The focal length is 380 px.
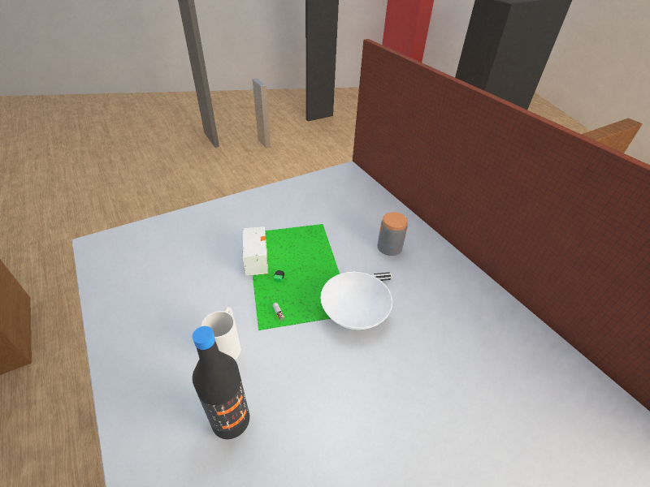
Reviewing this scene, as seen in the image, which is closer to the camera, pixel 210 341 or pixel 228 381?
pixel 210 341

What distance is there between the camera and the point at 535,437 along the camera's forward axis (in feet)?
2.469

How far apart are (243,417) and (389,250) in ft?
1.984

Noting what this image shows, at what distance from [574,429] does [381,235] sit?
0.621m

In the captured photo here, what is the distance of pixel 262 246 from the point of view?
1.024 meters

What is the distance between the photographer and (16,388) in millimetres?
1510

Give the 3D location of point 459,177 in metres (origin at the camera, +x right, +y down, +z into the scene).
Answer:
(0.381, -0.187, 1.065)

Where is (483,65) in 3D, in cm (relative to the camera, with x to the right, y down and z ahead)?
(98.9, -111.6, 235.4)

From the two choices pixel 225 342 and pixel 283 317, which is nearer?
pixel 225 342

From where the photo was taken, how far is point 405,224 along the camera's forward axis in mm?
1054

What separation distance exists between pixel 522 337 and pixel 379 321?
0.357 m

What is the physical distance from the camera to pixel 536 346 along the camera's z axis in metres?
0.908

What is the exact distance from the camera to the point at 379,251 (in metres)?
1.128

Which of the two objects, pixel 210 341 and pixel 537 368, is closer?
pixel 210 341

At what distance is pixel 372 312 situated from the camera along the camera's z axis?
0.959 m

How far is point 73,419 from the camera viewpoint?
1429mm

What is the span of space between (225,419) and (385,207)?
0.859 meters

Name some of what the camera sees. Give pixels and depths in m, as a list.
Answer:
- mug (222,327): 0.862 m
- bowl (357,300): 0.986 m
- box (254,251): 1.009 m
- jar (392,234): 1.059 m
